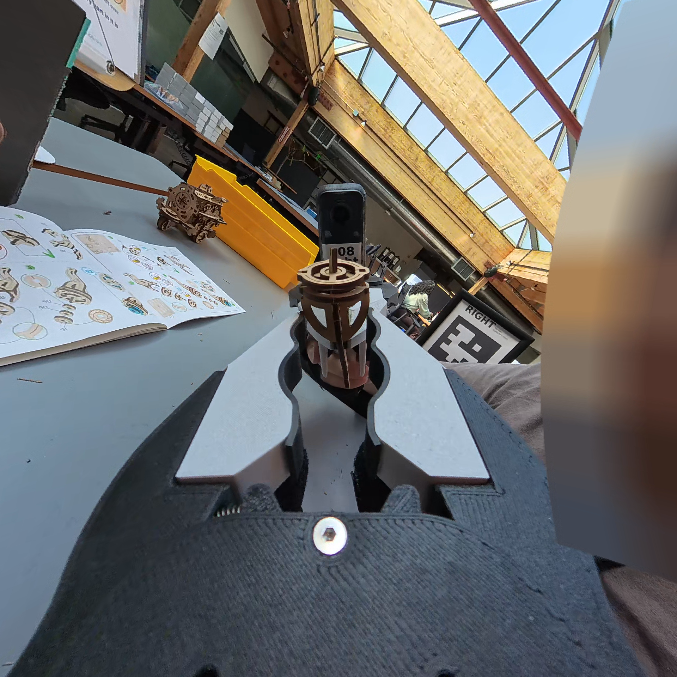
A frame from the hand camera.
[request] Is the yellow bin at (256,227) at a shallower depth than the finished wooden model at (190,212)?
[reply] nope
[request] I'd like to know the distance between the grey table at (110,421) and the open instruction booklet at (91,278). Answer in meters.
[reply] approx. 0.134 m
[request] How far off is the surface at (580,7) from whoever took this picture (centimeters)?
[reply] approx. 400.8 cm
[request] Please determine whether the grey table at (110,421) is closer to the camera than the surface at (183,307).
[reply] yep
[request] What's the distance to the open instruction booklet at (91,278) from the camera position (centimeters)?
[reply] approx. 23.7 cm
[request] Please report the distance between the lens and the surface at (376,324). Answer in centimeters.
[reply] approx. 11.8 cm
